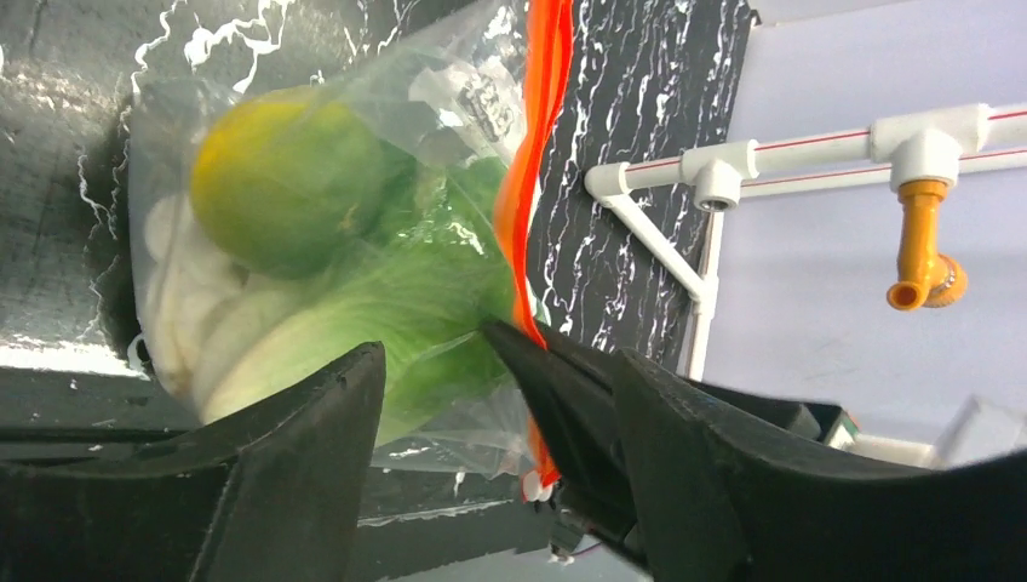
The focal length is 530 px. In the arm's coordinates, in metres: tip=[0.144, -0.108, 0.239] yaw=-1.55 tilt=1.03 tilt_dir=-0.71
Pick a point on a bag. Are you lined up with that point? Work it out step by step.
Bag: at (333, 199)
Spot straight below the gripper: (336, 314)
Offset right in the picture ≈ -0.003 m
Offset up in the picture ≈ 0.044 m
Picture right, in the arm's axes = (cos(yaw), sin(yaw)) = (cos(-1.55), sin(-1.55)) = (0.021, -1.000)
Picture up, in the arm's axes = (-sin(yaw), cos(yaw)) = (1.000, 0.021)
Move = offset right × picture right + offset up × picture up = -0.003 × (0.021, -1.000) + 0.044 × (1.000, 0.021) = (0.044, 0.004) m
New position = tip + move = (0.144, -0.108) + (0.044, 0.004) = (0.188, -0.104) m
Distance to move = √(0.044² + 0.004²) = 0.044 m
Lined up (within 0.02 m)? 0.044 ≥ 0.02, so no
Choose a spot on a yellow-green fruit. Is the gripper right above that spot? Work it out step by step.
Yellow-green fruit: at (297, 175)
Spot straight below the gripper: (336, 314)
Offset right in the picture ≈ -0.012 m
Offset up in the picture ≈ 0.052 m
Picture right, in the arm's axes = (cos(yaw), sin(yaw)) = (cos(-1.55), sin(-1.55)) = (0.021, -1.000)
Picture up, in the arm's axes = (-sin(yaw), cos(yaw)) = (1.000, 0.021)
Move = offset right × picture right + offset up × picture up = -0.012 × (0.021, -1.000) + 0.052 × (1.000, 0.021) = (0.052, 0.013) m
New position = tip + move = (0.144, -0.108) + (0.052, 0.013) = (0.196, -0.095) m
Distance to move = √(0.052² + 0.013²) = 0.054 m
Lined up (within 0.02 m)? 0.054 ≥ 0.02, so no
